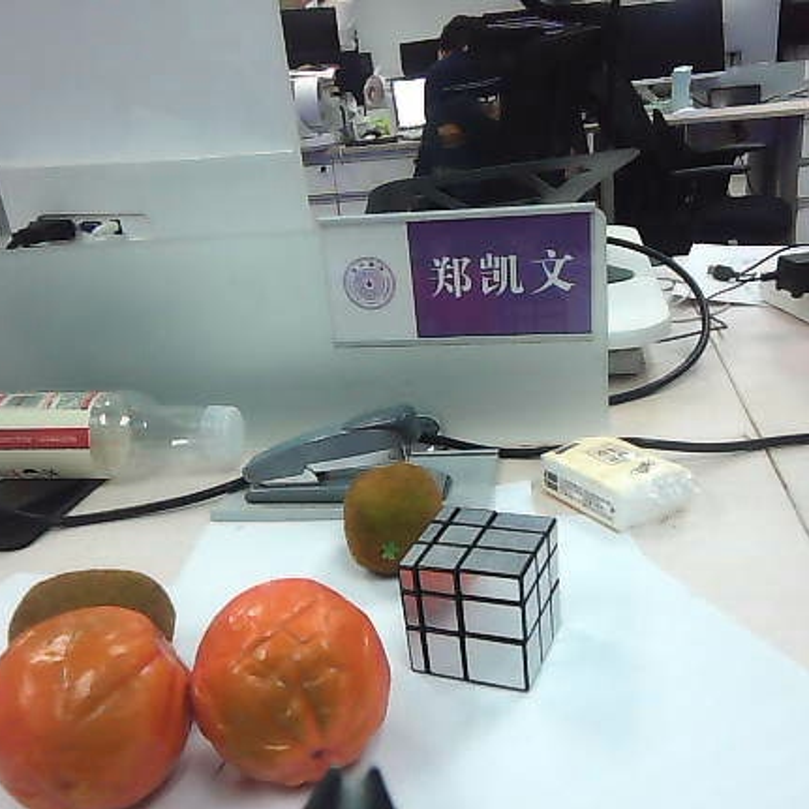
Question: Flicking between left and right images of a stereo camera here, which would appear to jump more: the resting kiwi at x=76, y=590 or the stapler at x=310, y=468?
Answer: the resting kiwi

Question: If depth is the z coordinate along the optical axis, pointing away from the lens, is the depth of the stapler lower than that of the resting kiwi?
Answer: no

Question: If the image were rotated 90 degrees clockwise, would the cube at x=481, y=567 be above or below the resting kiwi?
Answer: below

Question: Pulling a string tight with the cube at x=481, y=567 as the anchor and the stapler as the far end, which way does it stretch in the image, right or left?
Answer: left

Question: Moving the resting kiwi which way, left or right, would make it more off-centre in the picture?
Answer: left

